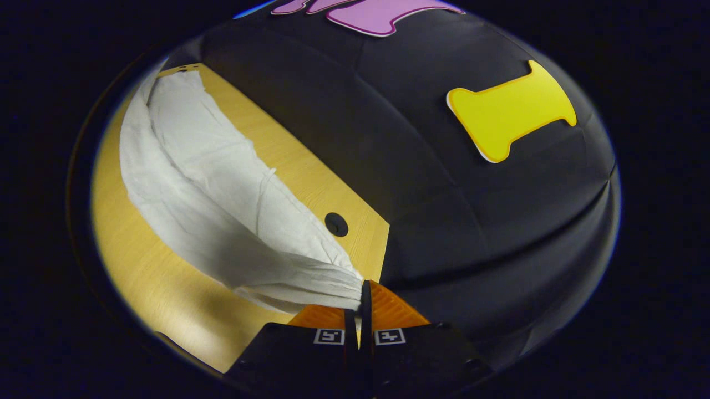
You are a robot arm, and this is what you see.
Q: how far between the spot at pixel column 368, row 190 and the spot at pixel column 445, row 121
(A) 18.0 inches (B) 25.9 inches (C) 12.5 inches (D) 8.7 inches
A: (C)
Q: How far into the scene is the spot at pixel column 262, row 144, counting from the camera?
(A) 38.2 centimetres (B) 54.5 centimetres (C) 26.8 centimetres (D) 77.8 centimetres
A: (A)
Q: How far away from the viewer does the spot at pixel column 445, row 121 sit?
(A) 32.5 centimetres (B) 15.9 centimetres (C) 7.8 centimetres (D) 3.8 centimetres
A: (A)
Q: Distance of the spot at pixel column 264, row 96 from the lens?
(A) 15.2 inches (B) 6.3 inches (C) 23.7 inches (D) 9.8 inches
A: (A)
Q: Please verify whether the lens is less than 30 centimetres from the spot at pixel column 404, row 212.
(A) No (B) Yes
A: (A)
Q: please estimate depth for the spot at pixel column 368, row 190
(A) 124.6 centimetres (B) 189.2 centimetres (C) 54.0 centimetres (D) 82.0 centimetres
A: (C)
